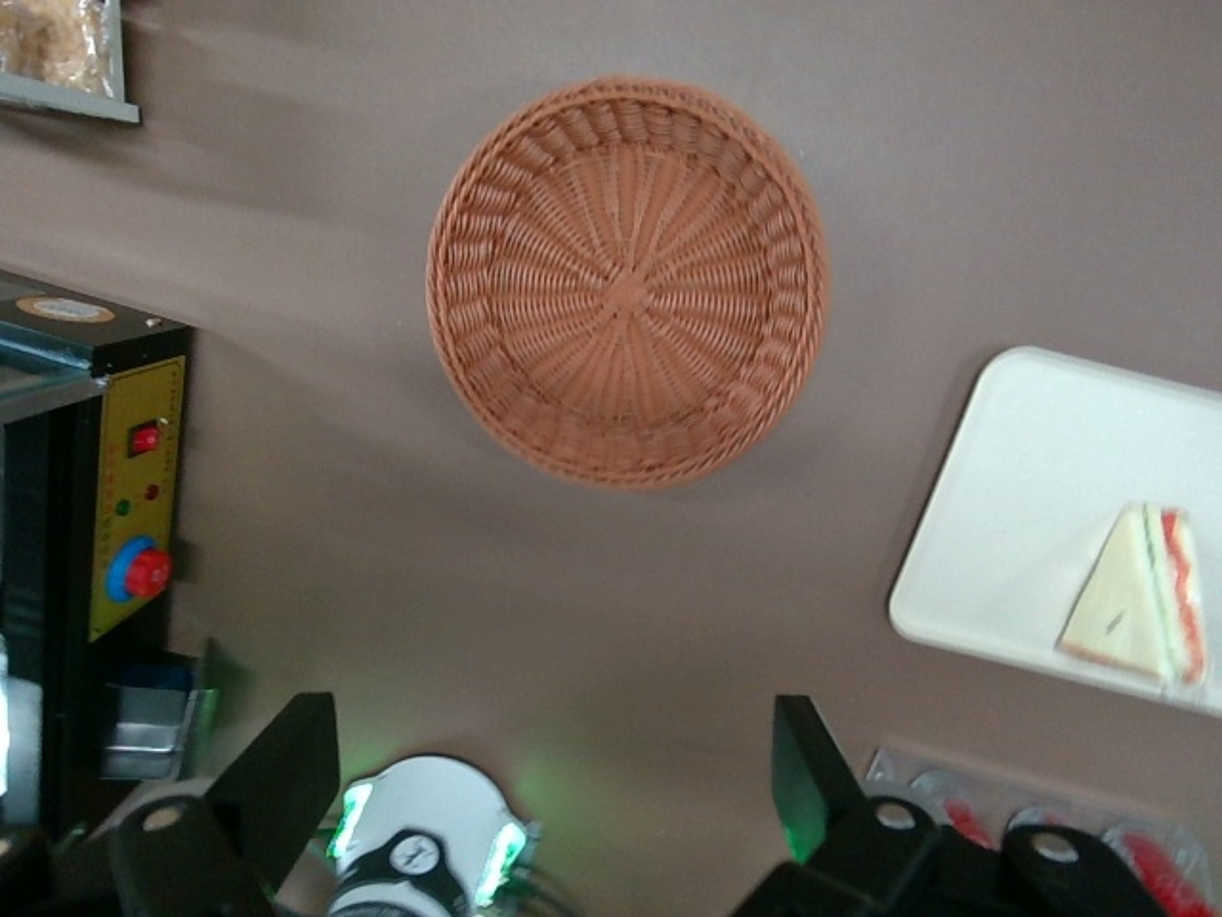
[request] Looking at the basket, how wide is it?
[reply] 29.2 cm
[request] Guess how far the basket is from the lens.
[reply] 57.5 cm
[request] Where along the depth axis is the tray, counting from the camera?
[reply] 61.7 cm
